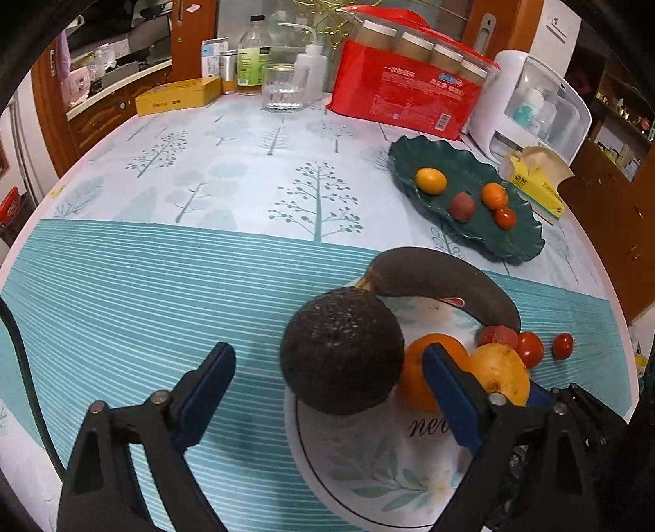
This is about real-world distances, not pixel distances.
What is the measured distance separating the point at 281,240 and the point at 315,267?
3.7 centimetres

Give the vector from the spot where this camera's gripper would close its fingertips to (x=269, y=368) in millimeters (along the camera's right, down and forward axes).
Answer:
(-34, 19, 10)

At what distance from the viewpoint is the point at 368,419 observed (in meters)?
0.131

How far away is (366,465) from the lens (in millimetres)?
114

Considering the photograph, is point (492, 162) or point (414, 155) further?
point (492, 162)

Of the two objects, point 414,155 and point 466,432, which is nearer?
point 466,432

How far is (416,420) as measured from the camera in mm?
133

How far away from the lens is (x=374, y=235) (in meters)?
0.217

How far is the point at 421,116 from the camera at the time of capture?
0.381m

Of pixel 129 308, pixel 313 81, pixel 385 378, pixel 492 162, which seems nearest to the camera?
pixel 385 378

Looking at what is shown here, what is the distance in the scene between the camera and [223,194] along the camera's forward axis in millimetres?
221

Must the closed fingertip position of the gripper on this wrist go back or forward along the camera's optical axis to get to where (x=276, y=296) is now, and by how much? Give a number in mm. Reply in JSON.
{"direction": "forward", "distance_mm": 39}

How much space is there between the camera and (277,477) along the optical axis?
0.341 feet

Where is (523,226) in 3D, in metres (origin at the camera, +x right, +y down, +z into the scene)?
(0.273, -0.070, 0.265)

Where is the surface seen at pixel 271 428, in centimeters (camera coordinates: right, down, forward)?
(-3.1, 8.5, 12.1)

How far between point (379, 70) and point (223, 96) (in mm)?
343

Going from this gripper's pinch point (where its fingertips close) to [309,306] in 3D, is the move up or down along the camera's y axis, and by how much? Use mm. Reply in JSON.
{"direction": "up", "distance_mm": 22}

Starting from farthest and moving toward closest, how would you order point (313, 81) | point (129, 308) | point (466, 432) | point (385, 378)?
1. point (313, 81)
2. point (129, 308)
3. point (385, 378)
4. point (466, 432)

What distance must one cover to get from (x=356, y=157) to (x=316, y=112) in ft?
0.596

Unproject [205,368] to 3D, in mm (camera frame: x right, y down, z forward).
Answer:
(-46, 35, 84)

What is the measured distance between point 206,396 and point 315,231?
15.9cm

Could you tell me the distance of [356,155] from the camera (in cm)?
30.0

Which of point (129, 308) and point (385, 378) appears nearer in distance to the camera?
point (385, 378)

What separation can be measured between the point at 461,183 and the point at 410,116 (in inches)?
7.60

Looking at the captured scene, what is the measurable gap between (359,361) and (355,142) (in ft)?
1.061

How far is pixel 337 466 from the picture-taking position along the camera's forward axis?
0.369 ft

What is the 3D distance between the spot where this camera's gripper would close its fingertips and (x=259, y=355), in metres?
0.045
